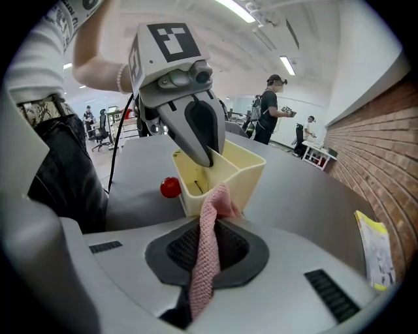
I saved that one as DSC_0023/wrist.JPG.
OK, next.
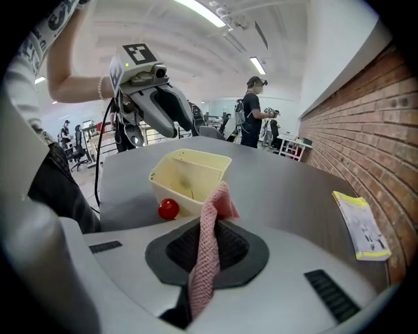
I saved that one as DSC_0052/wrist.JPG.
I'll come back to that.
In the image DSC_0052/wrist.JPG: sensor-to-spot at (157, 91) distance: 5.6 inches
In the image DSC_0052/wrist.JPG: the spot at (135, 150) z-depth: 21.1 inches
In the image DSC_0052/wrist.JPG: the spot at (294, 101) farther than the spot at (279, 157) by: 102.3 inches
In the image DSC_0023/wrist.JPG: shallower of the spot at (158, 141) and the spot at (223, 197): The spot at (223, 197)
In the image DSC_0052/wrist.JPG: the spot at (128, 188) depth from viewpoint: 9.1 inches
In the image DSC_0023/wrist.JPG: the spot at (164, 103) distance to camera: 3.7 inches
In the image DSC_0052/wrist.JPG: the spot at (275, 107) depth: 149.4 inches
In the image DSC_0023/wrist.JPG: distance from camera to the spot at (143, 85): 3.0 inches
